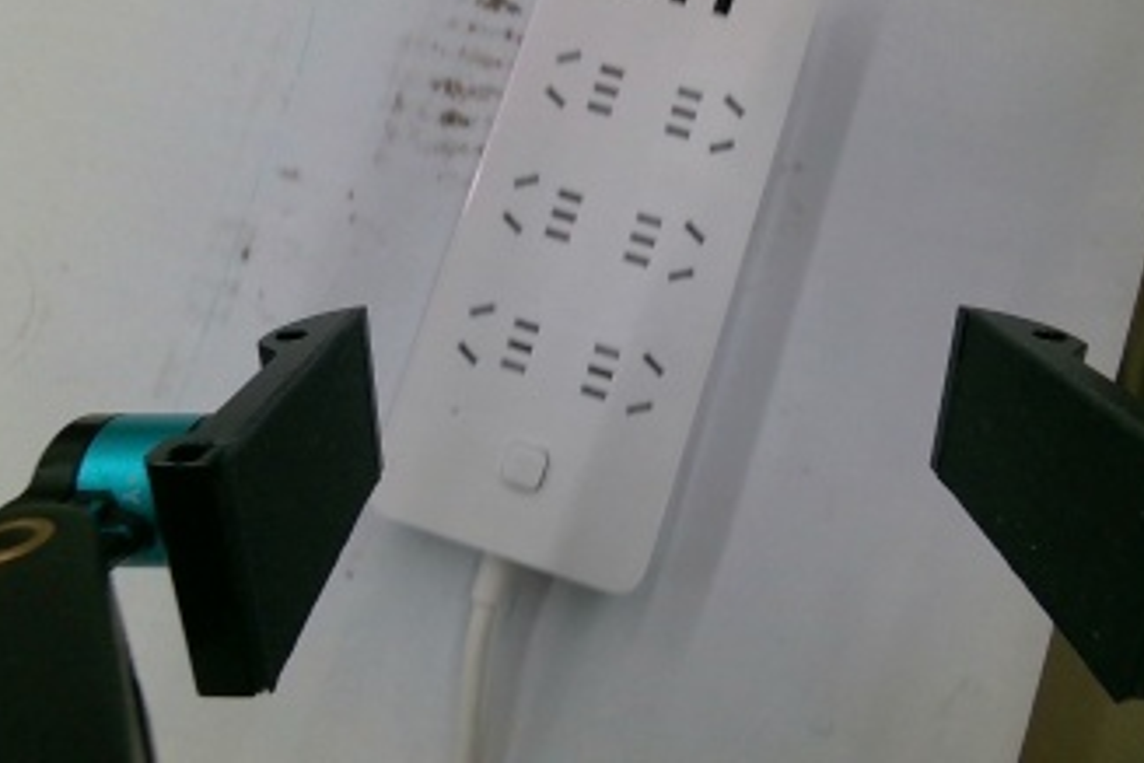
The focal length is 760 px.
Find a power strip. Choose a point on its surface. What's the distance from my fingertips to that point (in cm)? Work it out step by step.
Where the fingertips would meet: at (656, 393), depth ≈ 11.4 cm
Power strip: at (547, 404), depth ≈ 22.5 cm
Forward = object depth - fingertip depth = 22.5 - 11.4 = 11.1 cm
Right of the fingertips ≈ -2.3 cm
Down from the fingertips ≈ 1.1 cm
Straight-line distance = √(forward² + right² + down²) = √(11.1² + (-2.3)² + 1.1²) = 11.4 cm
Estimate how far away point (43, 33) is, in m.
0.273
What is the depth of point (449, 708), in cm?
24.3
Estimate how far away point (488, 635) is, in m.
0.234
